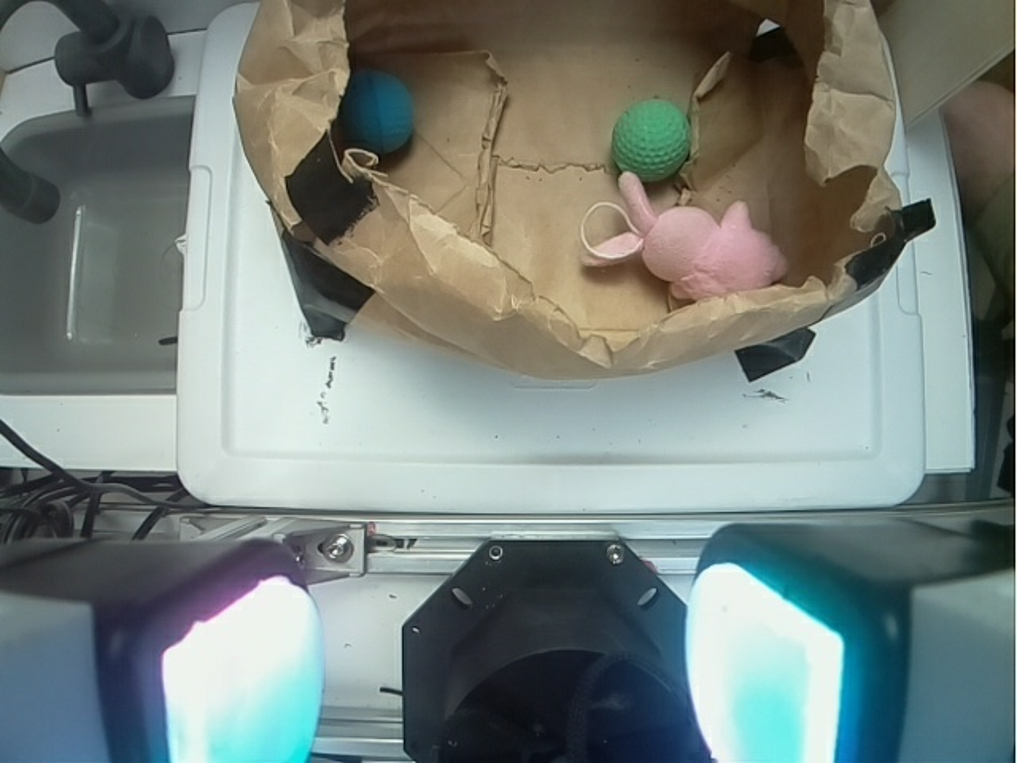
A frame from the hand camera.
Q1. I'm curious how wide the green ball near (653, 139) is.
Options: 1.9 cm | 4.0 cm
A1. 4.0 cm

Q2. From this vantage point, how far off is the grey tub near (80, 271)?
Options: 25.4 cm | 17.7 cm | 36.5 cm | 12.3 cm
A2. 36.5 cm

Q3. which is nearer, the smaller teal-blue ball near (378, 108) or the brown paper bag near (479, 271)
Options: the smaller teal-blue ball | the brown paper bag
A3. the brown paper bag

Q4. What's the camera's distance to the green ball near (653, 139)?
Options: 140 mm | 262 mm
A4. 262 mm

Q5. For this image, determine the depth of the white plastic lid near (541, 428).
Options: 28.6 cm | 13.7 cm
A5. 28.6 cm

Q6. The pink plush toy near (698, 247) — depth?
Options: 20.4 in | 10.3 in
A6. 10.3 in

